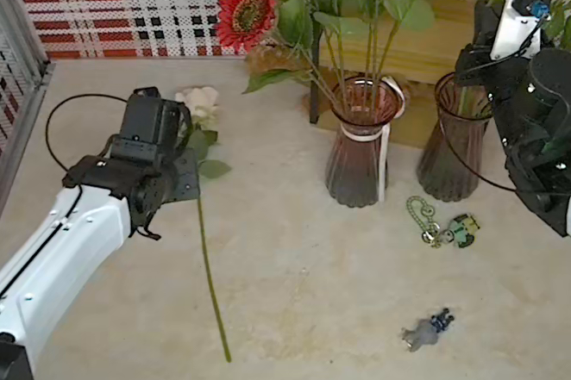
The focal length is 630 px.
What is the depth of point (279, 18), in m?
0.72
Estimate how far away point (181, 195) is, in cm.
79.7
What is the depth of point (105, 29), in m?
1.25
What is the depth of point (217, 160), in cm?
110.1
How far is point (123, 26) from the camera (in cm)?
124.5
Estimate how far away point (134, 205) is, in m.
0.61
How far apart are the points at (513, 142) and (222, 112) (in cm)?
62.3
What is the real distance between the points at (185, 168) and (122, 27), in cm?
55.5
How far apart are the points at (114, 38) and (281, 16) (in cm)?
65.5
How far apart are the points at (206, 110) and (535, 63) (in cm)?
66.8
